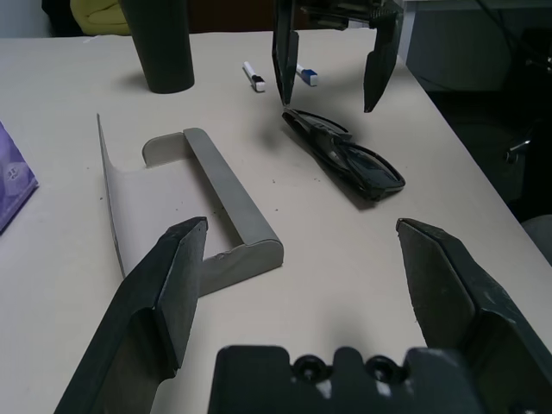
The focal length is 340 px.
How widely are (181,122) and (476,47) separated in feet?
6.63

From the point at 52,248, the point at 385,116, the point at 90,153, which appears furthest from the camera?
the point at 385,116

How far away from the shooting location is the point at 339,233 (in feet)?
0.73

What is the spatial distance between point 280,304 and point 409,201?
127 mm

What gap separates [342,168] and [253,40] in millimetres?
496

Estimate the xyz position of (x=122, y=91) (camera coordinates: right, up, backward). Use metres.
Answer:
(-0.208, 0.159, -0.457)

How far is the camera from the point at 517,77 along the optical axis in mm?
1856

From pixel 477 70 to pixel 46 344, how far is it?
229.0 centimetres

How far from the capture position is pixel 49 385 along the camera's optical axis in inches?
6.10

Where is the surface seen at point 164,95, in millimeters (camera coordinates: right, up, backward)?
(-144, 148, -439)

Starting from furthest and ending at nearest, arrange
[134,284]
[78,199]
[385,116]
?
[385,116] > [78,199] > [134,284]

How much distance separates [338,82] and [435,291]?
40.0 centimetres

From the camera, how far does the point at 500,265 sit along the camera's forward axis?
19.6 centimetres

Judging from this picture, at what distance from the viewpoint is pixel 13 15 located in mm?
1701

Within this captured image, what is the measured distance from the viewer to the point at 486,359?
76 millimetres

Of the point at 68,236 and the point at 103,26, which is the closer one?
the point at 68,236

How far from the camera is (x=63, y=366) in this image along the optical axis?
16.1cm

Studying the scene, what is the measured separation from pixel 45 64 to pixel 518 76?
2.20m

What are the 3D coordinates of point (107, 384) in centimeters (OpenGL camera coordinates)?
(-3.2, -3.3, -6.3)

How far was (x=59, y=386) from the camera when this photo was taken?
154 mm

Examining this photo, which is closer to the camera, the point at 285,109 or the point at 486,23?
the point at 285,109

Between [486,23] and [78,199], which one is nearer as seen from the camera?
[78,199]

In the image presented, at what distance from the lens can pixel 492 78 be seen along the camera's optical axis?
75.51 inches
